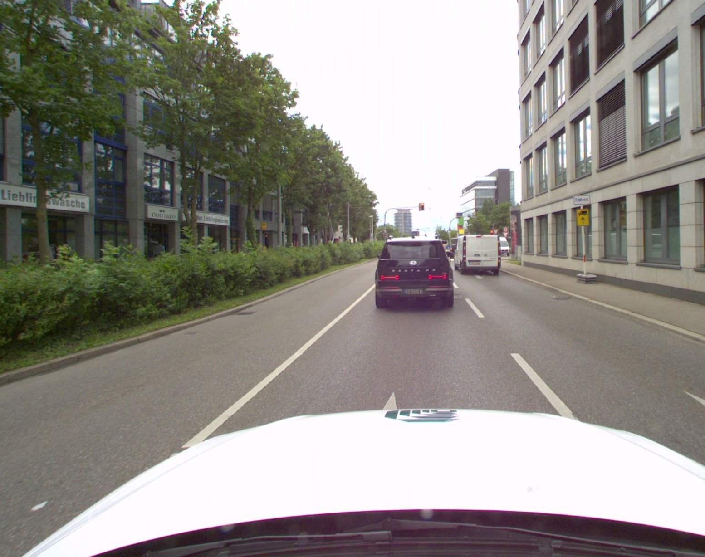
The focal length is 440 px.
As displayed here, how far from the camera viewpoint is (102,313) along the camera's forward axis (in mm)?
8845

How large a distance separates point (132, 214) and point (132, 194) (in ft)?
3.47

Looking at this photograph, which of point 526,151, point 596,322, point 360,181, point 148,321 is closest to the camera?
point 596,322

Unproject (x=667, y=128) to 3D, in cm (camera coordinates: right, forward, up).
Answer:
(924, 1140, 432)

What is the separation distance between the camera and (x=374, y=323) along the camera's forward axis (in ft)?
28.9

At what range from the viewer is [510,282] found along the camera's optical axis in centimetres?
1664

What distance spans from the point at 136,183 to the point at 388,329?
72.5 feet

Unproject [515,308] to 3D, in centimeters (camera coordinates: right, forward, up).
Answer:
(386, 993, -69)

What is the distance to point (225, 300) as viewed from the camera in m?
12.6

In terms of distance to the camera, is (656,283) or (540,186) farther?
(540,186)

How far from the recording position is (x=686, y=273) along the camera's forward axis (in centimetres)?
936

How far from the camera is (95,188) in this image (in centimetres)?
2334

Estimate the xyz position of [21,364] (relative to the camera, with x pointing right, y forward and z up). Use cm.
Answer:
(-435, 675, -110)

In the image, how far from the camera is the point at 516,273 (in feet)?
63.9

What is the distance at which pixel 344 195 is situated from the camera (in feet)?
172

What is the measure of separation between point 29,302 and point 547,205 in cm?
1942

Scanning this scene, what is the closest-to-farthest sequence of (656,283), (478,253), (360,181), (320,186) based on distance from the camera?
(656,283)
(478,253)
(320,186)
(360,181)

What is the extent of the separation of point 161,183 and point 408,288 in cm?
2460

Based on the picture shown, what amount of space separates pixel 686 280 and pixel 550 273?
9291 mm

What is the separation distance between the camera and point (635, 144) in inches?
450

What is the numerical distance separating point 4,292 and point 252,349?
322cm

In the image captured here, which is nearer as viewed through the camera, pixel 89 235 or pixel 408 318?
pixel 408 318
